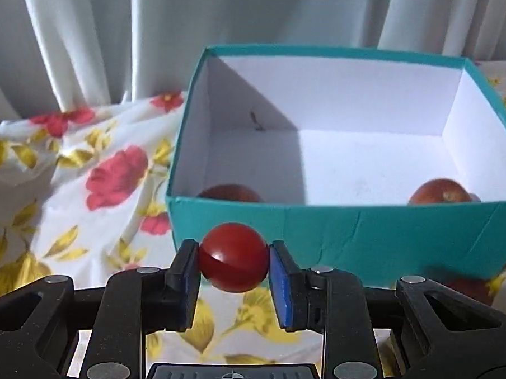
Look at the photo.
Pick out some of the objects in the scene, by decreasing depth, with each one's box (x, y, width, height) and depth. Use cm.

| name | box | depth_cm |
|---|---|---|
| reddish brown fruit | [198, 184, 65, 19] | 32.7 |
| reddish brown fruit | [409, 178, 63, 27] | 32.5 |
| reddish brown fruit | [444, 277, 49, 29] | 30.8 |

